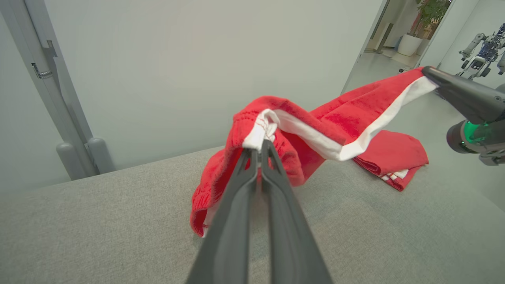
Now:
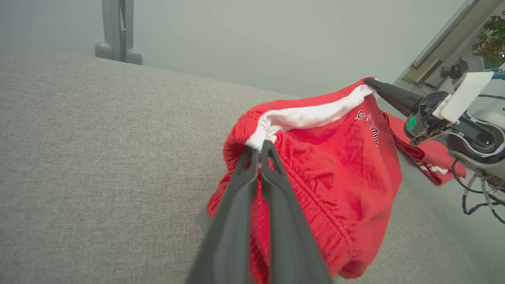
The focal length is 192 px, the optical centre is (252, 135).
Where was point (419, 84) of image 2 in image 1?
[379, 50]
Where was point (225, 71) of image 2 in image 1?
[189, 125]
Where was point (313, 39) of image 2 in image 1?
[260, 70]
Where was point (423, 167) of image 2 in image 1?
[385, 177]
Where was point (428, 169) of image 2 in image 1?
[389, 178]
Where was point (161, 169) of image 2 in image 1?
out of view
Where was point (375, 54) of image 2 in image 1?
[322, 61]
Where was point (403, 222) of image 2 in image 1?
[370, 255]
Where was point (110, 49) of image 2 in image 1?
[72, 147]
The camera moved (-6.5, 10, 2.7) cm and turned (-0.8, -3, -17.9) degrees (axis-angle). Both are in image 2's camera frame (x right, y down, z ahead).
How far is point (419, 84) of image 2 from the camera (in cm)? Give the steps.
Same point in image 1: (379, 50)
Lens distortion: too large to triangulate
Depth by eye ≈ 327.2 cm
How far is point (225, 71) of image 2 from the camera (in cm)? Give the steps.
Same point in image 1: (189, 125)
Lens distortion: small
With the camera's turn undone = (189, 125) rotated by (0.8, 3, 17.9) degrees = (206, 105)
Parallax in y = 105 - 71 = 34 px
Pixels from centre = 105 - 135 = -30 px
Depth = (focal length × move down - pixels from centre × move ahead) / parallax = (192 × 10 - (-30) × 2.7) / 34 = (1920 - (-81)) / 34 = 2001 / 34 = 58.9 cm
